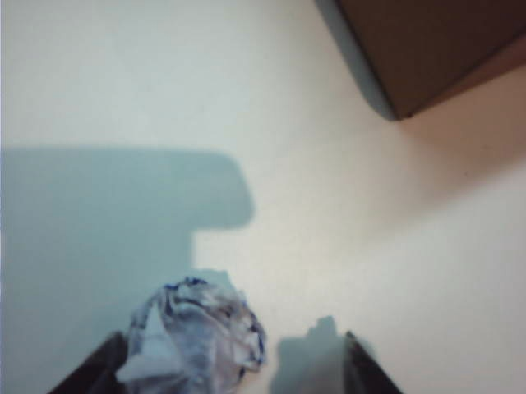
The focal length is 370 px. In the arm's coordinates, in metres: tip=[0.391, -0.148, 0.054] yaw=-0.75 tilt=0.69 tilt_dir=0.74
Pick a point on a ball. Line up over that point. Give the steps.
Ball: at (196, 340)
Where the gripper would land: (233, 347)
Error right in the image ≈ -0.009 m
Error up in the image ≈ 0.002 m
Image right, in the arm's axes = (cos(yaw), sin(yaw)) = (cos(-0.75), sin(-0.75)) = (0.732, -0.682)
Image up, in the arm's axes = (-sin(yaw), cos(yaw)) = (0.682, 0.732)
Move = error right * image right + error up * image up = -0.009 * (0.732, -0.682) + 0.002 * (0.682, 0.732) = (-0.005, 0.008) m
Goal = tip + move = (0.391, -0.148) + (-0.005, 0.008) = (0.386, -0.140) m
Length of the move = sqrt((-0.005)^2 + 0.008^2) = 0.009 m
Lined up to begin with (within 0.02 m)? 0.009 < 0.02, so yes
